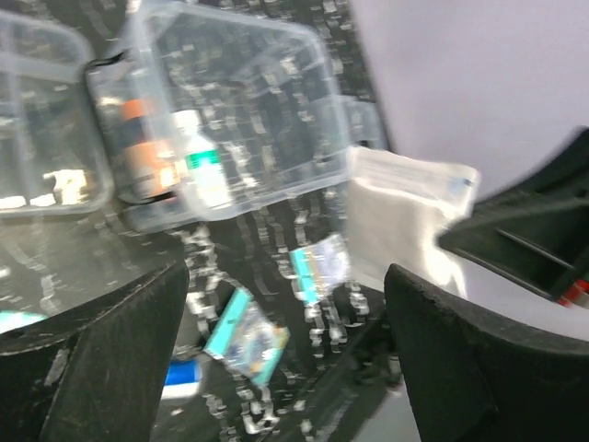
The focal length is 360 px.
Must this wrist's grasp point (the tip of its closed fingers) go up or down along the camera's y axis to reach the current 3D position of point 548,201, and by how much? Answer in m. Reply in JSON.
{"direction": "up", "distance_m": 0.032}

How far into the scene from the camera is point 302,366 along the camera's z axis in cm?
47.2

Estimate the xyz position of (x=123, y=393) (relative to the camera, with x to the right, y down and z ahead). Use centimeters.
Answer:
(-4.3, 4.5, 9.4)

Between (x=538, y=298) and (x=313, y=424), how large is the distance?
1.781 ft

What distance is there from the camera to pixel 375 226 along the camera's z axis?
0.226 meters

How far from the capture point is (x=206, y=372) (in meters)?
0.374

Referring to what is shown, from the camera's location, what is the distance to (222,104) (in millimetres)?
435

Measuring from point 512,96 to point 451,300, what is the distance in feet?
2.188

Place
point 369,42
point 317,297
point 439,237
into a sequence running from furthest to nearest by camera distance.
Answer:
1. point 369,42
2. point 317,297
3. point 439,237

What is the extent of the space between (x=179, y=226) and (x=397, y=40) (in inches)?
22.90

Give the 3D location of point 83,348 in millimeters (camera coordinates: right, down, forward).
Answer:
(-43, 27, 76)

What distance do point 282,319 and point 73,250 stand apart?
25.3cm

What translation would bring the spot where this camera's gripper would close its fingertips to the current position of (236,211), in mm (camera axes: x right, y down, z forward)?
(-38, -28, 130)

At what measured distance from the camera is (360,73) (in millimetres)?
676

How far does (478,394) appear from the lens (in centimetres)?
7.3

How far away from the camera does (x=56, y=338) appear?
0.232ft

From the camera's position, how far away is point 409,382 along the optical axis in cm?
11.5

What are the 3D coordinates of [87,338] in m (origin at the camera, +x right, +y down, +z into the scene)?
(-0.043, 0.025, 0.077)

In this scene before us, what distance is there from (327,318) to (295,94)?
1.004ft

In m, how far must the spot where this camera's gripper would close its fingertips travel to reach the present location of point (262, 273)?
0.300

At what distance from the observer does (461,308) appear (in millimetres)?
92

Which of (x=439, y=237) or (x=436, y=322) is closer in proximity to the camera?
(x=436, y=322)

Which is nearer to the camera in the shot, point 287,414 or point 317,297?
point 287,414

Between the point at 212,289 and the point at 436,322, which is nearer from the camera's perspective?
the point at 436,322

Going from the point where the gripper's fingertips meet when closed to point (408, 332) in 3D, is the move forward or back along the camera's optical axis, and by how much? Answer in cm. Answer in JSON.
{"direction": "back", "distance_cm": 3.2}

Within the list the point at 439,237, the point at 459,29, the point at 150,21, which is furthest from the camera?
the point at 459,29

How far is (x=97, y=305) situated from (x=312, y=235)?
1.422 feet
